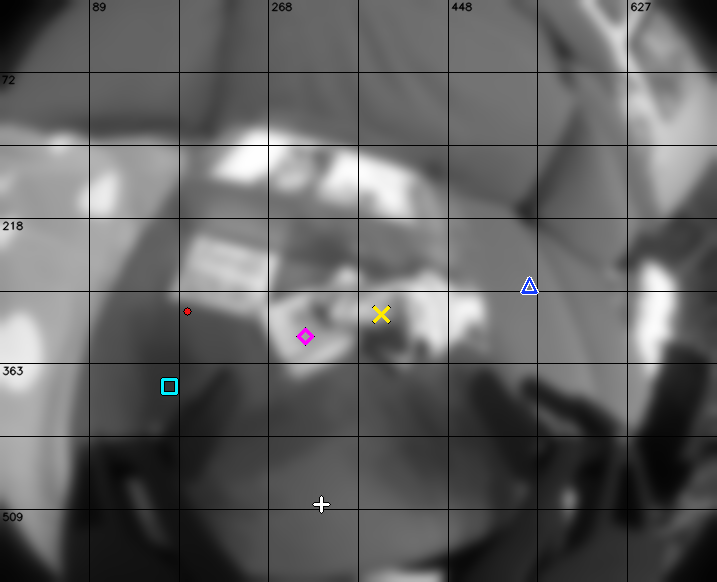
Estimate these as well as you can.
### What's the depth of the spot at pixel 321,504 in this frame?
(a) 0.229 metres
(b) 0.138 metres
b

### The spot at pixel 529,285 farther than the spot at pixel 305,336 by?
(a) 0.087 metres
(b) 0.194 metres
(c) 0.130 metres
b

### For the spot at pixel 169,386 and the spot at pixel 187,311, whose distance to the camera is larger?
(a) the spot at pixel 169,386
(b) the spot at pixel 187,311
b

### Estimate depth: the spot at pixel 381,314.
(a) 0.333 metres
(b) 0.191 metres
b

